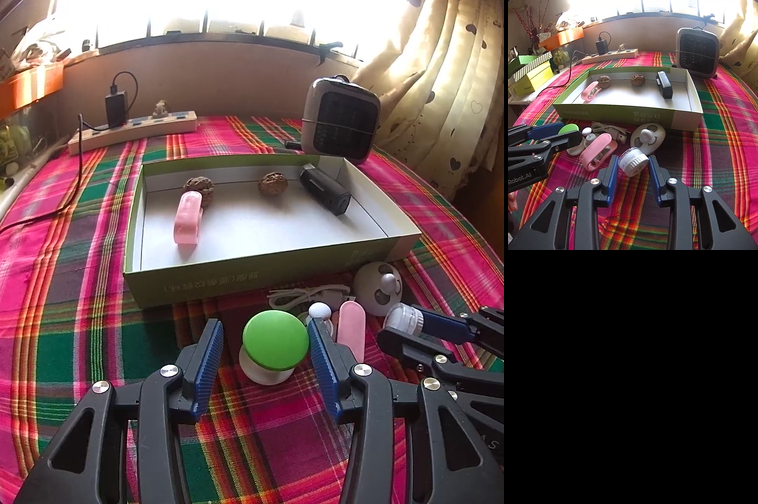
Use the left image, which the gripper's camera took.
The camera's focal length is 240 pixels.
[request] How far away from the viewer does point (124, 103) sit (centimeters)? A rough figure will do. Number only.
[reply] 32
[request] Could you check if the power strip located at (132, 130) is closer to the camera than 21 cm? Answer yes or no.
[reply] no
[request] For this photo, is the small heater located at (340, 116) or the green-capped white mushroom-shaped toy located at (275, 339) closer to the camera?
[reply] green-capped white mushroom-shaped toy
[request] What is the range offset of point (280, 65) behind point (228, 405) (centimeters)? A rough figure will do. Number only.
[reply] 36
